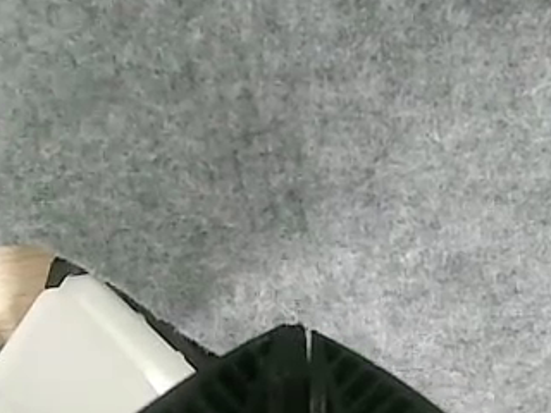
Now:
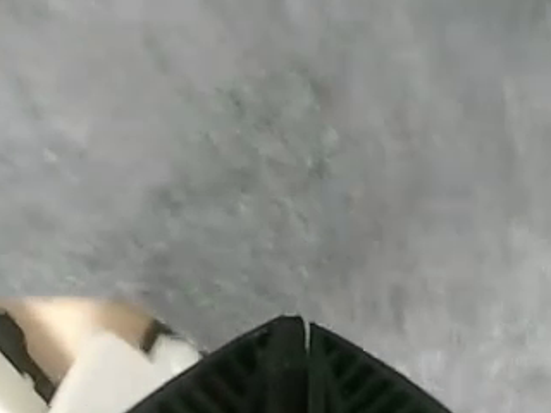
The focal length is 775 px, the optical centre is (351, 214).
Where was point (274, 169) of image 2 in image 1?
[140, 76]
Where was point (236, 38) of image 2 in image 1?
out of view
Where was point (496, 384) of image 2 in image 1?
[418, 275]
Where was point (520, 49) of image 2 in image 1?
out of view
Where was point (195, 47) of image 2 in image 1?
out of view
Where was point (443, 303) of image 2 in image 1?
[344, 195]
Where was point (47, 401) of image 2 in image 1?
out of view
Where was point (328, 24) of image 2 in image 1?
out of view
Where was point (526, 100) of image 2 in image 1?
out of view
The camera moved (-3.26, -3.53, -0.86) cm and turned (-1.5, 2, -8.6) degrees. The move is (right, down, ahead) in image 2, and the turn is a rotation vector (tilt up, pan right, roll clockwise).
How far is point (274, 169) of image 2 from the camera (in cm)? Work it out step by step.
In image 1: (140, 76)
Lens distortion: small
With the camera's turn undone = (140, 76) rotated by (1.5, -2, 8.6) degrees = (134, 21)
Parallax in y = 21 - 169 = -148 px
Pixels from centre = 21 - 214 = -193 px
Depth = (focal length * move down - pixels from centre * move ahead) / parallax = (775 * (-3.53) - (-193) * (-0.86)) / (-148) = (-2735.75 - 165.98) / (-148) = -2901.73 / (-148) = 19.6 cm
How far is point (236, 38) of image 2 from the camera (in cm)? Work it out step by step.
In image 1: out of view, so can't triangulate
Estimated depth: about 18.3 cm
